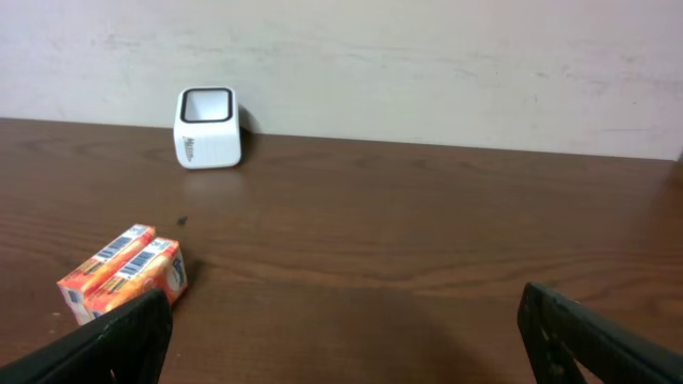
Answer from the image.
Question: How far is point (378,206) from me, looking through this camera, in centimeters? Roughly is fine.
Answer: approximately 44 centimeters

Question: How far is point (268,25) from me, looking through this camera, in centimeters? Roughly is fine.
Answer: approximately 53 centimeters

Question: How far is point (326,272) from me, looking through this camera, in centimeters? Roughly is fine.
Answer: approximately 33 centimeters

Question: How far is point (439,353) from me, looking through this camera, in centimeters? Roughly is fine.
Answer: approximately 26 centimeters

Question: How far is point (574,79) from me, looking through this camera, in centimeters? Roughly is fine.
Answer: approximately 55 centimeters

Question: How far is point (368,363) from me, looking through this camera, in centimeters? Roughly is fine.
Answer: approximately 25 centimeters

